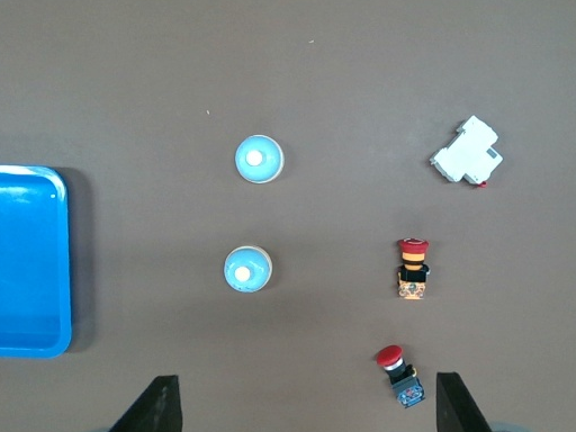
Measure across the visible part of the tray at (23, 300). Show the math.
Real size ≈ 26.2 cm
Opposite edges: (23, 167), (23, 357)
Size in pixels = 357 - 167 = 190 px
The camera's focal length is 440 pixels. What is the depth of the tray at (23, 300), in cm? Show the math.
Depth = focal length * real size / size in pixels = 440 * 26.2 / 190 = 60.7 cm
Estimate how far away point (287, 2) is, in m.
0.568
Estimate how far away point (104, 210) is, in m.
0.603
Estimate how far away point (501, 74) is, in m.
0.567
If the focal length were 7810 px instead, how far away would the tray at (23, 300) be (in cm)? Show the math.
Depth = focal length * real size / size in pixels = 7810 * 26.2 / 190 = 1077.0 cm
